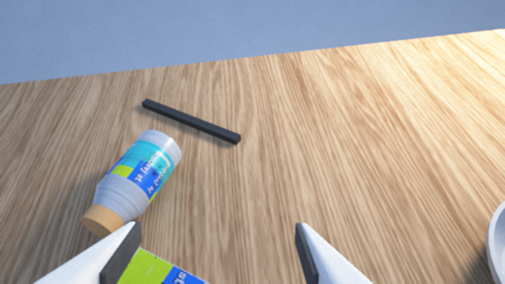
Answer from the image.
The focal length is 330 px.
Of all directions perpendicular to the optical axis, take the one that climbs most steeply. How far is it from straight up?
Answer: 44 degrees
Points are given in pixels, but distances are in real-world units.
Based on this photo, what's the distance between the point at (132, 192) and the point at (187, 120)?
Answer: 12.6 centimetres
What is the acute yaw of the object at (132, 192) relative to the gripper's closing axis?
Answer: 69 degrees
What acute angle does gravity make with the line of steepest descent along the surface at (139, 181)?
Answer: 43 degrees
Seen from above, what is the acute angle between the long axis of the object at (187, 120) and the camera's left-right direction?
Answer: 32 degrees
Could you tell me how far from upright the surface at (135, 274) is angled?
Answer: 90 degrees
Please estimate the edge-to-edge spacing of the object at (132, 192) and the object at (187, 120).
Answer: 5.1 centimetres
